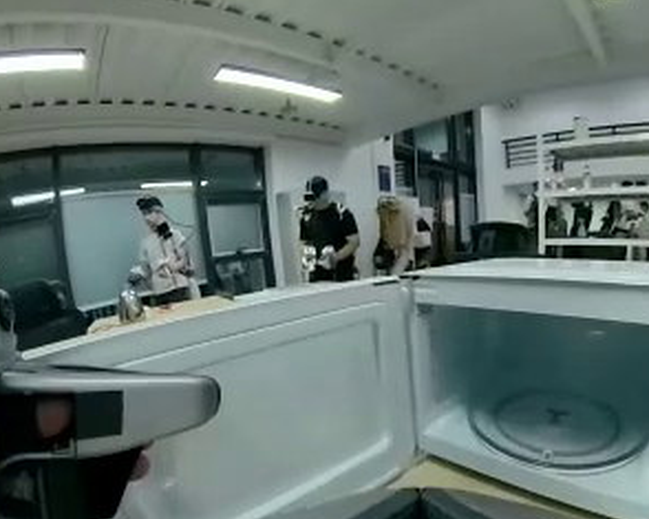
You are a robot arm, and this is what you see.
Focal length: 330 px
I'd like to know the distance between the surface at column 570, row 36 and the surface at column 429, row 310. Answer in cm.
Close to 339.1 centimeters.

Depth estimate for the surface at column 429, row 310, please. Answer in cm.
Around 39.3 centimeters.

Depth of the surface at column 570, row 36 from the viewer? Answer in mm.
Estimated at 2248 millimeters.

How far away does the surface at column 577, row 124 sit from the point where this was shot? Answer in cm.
It's roughly 228.1 centimeters from the lens.

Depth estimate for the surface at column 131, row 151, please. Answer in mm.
Close to 4009 millimeters.

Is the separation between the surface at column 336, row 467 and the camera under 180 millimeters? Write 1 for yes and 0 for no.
0

